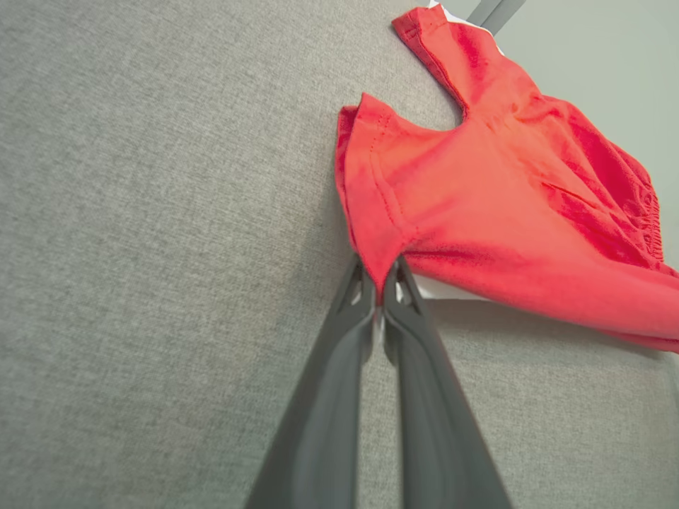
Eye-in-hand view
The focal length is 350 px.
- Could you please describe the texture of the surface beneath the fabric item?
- The surface is grey with a fine, woven-looking texture.
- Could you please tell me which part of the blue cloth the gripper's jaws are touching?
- The cloth is red, not blue; they're at its corner.
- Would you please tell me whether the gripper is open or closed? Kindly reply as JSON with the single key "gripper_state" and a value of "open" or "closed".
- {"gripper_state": "closed"}
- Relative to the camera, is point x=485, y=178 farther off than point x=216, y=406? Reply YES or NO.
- YES.
